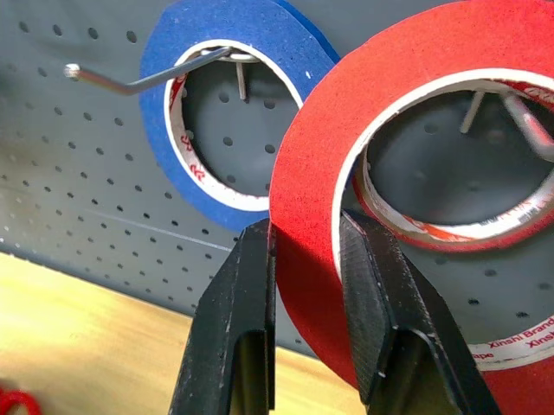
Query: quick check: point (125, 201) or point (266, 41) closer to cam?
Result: point (266, 41)
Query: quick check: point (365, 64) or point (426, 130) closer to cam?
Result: point (365, 64)
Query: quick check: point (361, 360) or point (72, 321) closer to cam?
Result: point (361, 360)
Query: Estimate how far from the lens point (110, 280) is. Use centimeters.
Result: around 34 cm
